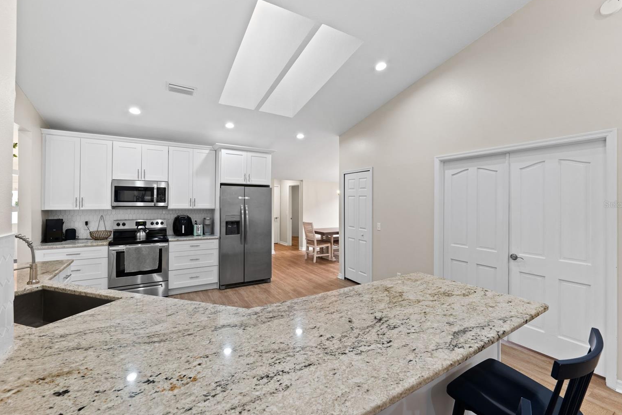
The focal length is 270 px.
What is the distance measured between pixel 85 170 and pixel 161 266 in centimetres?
168

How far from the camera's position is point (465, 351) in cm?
87

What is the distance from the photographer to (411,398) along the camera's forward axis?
1.17m

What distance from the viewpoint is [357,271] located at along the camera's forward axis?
185 inches

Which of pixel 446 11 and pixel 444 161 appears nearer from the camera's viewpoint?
pixel 446 11

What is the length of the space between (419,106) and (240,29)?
7.70 feet

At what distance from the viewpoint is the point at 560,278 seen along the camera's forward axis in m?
2.38

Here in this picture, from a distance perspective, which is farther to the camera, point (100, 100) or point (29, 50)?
point (100, 100)

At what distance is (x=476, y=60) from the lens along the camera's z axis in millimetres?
2901

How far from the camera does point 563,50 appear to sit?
228cm

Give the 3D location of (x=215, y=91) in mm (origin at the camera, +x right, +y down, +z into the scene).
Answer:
(-1193, -1458, 3383)

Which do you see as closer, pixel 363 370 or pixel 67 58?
pixel 363 370

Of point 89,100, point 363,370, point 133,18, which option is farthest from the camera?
point 89,100

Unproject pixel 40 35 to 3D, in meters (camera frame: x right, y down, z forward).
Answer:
(-2.32, -1.47, 2.34)

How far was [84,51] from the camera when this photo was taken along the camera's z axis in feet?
8.37

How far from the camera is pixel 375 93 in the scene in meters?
3.79

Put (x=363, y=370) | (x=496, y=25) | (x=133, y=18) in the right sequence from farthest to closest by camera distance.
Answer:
(x=496, y=25) → (x=133, y=18) → (x=363, y=370)

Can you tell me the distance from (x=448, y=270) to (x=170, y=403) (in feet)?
10.9

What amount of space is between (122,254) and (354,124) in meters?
4.03

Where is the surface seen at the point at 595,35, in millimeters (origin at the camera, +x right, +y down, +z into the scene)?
(2284, -1379, 2110)

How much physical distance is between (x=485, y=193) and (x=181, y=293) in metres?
4.40

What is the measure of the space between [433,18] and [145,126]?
398cm

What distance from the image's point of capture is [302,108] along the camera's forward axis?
407 centimetres
